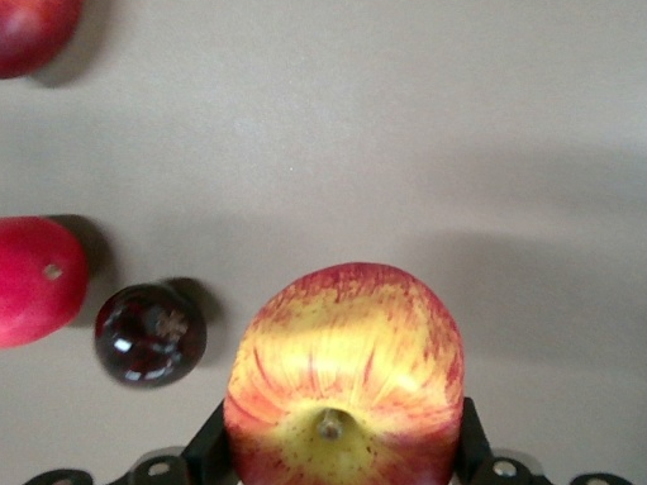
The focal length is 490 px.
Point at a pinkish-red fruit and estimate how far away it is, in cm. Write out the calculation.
Location: (22, 280)
Edge pixels: (29, 217), (29, 343)
Size in pixels = 343 - 217 = 126 px
Actual size ≈ 7.1 cm
Depth = focal length · actual size / size in pixels = 490 · 7.1 / 126 = 27.6 cm
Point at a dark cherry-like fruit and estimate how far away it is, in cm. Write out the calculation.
Location: (150, 333)
Edge pixels: (150, 284), (150, 388)
Size in pixels = 388 - 284 = 104 px
Actual size ≈ 5.8 cm
Depth = focal length · actual size / size in pixels = 490 · 5.8 / 104 = 27.3 cm
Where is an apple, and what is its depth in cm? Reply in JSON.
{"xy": [345, 396], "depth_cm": 12.4}
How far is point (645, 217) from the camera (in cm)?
27.0
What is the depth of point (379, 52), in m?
0.27
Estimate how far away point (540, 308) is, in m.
0.29
